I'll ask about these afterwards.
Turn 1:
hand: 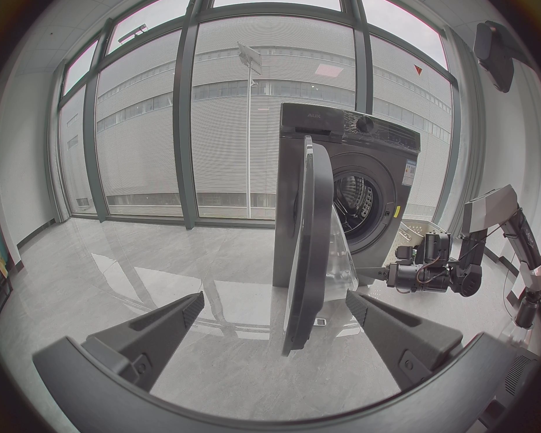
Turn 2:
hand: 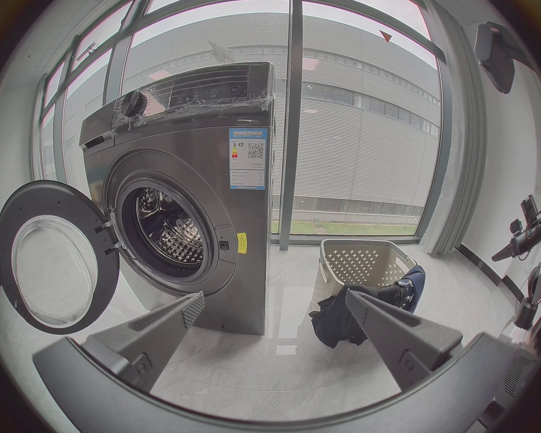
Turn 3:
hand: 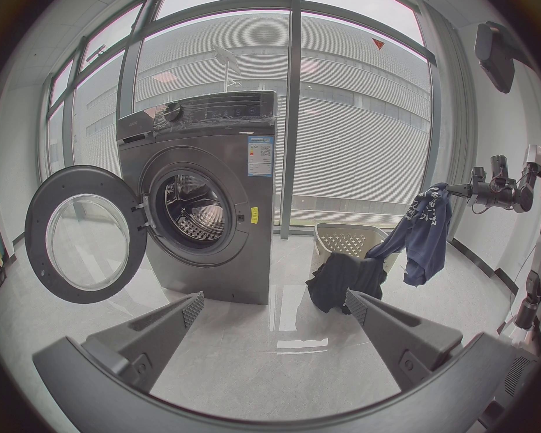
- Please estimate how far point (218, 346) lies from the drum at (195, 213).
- Straight line: 65.7 cm.
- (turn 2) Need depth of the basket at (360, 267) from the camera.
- Close to 63.4 cm.
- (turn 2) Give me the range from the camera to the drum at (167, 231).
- I'd estimate 59.9 cm.
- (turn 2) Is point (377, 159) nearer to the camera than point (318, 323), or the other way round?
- Point (318, 323) is closer.
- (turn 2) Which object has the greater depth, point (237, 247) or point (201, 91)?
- That's point (237, 247).
